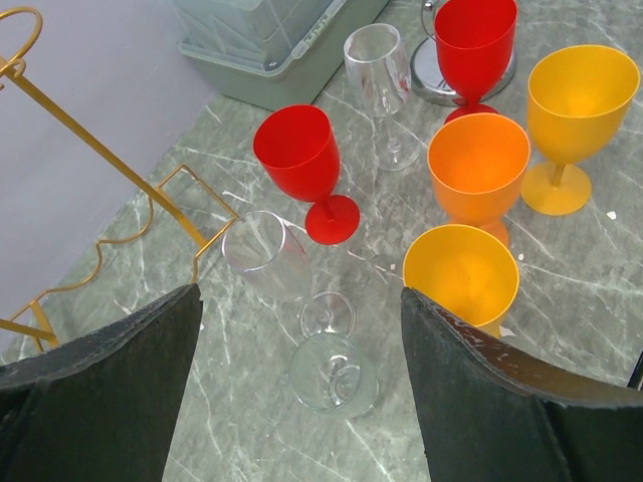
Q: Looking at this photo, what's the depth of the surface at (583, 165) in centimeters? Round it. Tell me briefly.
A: 51 cm from the camera.
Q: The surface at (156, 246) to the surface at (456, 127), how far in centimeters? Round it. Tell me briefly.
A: Somewhere around 46 cm.
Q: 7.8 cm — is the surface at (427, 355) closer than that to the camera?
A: nope
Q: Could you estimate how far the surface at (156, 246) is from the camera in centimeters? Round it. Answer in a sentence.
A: The depth is 65 cm.
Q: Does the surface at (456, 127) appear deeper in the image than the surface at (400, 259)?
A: nope
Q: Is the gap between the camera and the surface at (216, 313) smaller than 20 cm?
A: nope
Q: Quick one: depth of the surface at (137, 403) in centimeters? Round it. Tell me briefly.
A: 10 cm, roughly.
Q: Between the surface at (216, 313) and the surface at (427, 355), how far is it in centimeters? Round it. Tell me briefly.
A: Estimated: 48 cm.
